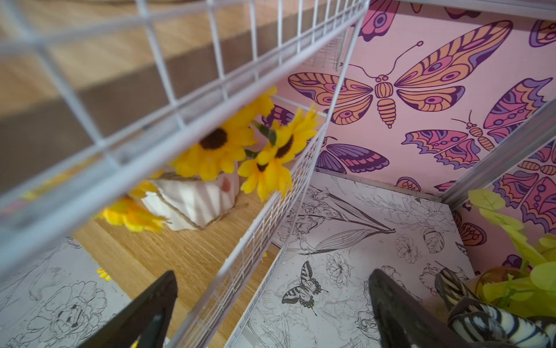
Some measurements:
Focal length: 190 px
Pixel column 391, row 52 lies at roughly 0.38 m from the camera.
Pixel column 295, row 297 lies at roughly 0.37 m from the camera.
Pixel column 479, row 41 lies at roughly 0.34 m from the camera.
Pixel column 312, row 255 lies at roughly 0.43 m from the camera.
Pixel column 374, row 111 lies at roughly 0.46 m from the camera.
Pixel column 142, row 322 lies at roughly 0.07 m from the camera.
